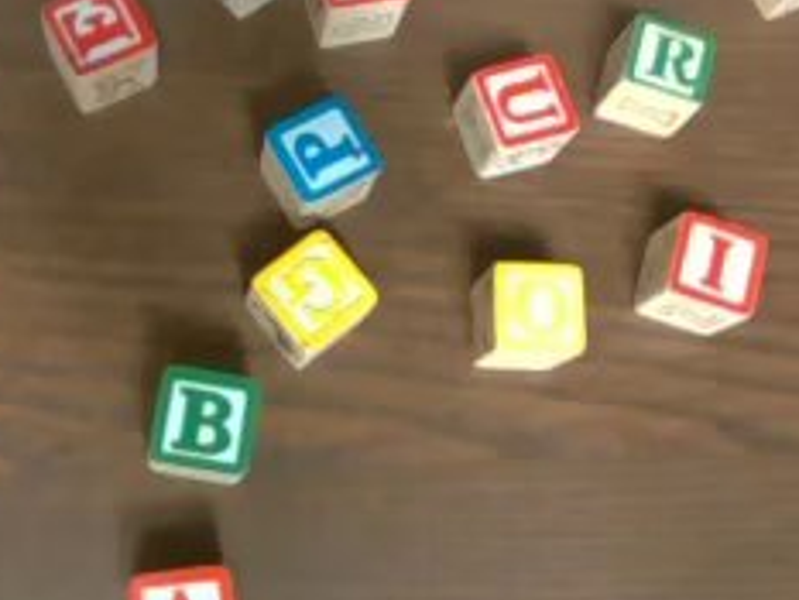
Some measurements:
Operator: Taking error as where the robot ended minus where it should be, in image x increasing rightward: if it should be at the green-marked cube at pixel <204, 402> but ended at the yellow-faced cube at pixel <533, 334>, is the error positive or negative?
a. negative b. positive
Robot: b
Operator: If this photo were rotated 180 degrees, which side would the yellow-faced cube at pixel <533, 334> be on, left or right?
a. right b. left
Robot: b
Operator: If one arm comes in from the left edge of the photo and another from the right, which arm is nearer to the green-marked cube at pixel <204, 402>, right or left?
a. right b. left
Robot: b
